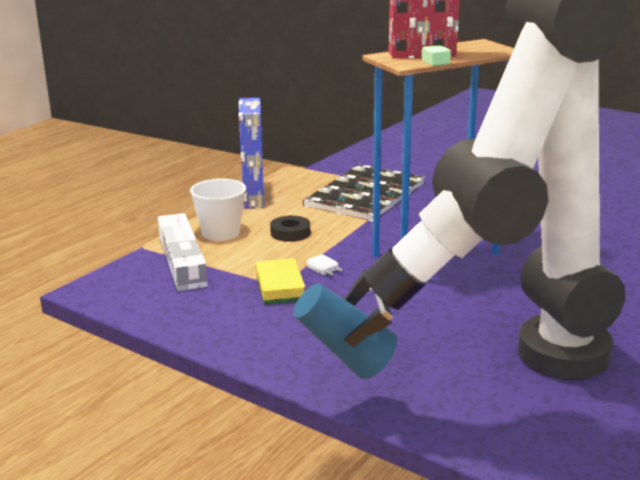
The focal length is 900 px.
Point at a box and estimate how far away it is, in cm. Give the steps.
Pixel: (182, 252)
Edge pixels: (166, 257), (198, 246)
Size in pixels = √((198 - 166)² + (257 - 246)²) = 34 px
Actual size ≈ 5.1 cm
Distance from the camera = focal length × actual size / size in pixels = 900 × 5.1 / 34 = 135.0 cm
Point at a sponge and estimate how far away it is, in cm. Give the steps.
Pixel: (279, 281)
Edge pixels: (258, 283), (301, 279)
Size in pixels = √((301 - 258)² + (283 - 279)²) = 43 px
Actual size ≈ 6.2 cm
Distance from the camera = focal length × actual size / size in pixels = 900 × 6.2 / 43 = 129.8 cm
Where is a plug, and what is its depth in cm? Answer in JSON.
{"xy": [323, 265], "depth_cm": 135.8}
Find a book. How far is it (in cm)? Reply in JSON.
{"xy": [358, 193], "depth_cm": 162.6}
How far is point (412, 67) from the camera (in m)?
1.218
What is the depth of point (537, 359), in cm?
110.2
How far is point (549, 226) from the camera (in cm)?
104.4
